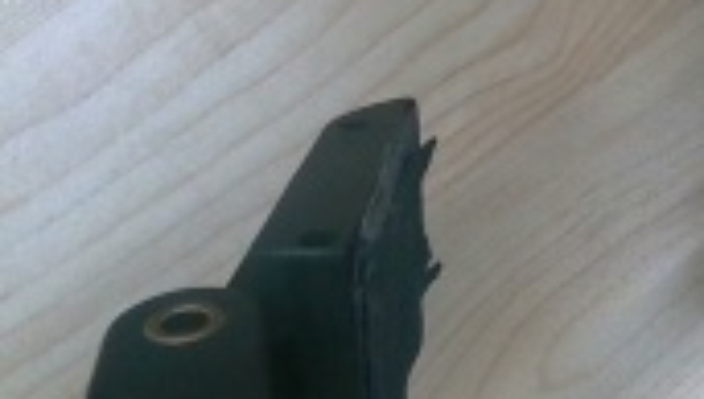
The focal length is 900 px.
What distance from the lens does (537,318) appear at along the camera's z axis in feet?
0.626

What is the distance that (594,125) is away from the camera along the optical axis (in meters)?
0.193

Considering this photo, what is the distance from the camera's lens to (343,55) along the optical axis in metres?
0.204

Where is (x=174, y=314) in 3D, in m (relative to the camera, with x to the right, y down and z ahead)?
(-0.014, 0.010, 0.081)

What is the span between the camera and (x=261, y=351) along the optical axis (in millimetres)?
76

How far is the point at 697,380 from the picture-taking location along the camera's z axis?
0.603ft

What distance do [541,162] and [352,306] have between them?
0.391 feet

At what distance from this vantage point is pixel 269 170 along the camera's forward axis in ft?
0.667

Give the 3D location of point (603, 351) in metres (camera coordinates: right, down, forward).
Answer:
(0.054, 0.033, 0.188)

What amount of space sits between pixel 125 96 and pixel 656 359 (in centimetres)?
13.0

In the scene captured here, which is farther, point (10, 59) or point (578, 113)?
point (10, 59)

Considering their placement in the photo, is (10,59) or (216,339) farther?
(10,59)

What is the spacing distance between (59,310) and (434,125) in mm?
89

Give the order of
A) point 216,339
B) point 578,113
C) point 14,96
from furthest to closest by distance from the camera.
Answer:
point 14,96 > point 578,113 > point 216,339

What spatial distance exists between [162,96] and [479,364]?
9.1 centimetres

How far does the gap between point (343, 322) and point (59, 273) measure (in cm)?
13.8

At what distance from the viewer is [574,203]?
19.2cm

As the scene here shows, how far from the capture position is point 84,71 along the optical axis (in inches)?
8.36

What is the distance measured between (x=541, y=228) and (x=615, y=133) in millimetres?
27

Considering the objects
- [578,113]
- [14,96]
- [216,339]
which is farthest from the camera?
[14,96]

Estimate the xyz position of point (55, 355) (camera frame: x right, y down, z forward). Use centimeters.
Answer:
(-6.1, 3.3, 20.7)

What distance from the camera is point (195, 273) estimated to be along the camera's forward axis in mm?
204

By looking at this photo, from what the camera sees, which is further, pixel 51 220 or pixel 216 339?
pixel 51 220
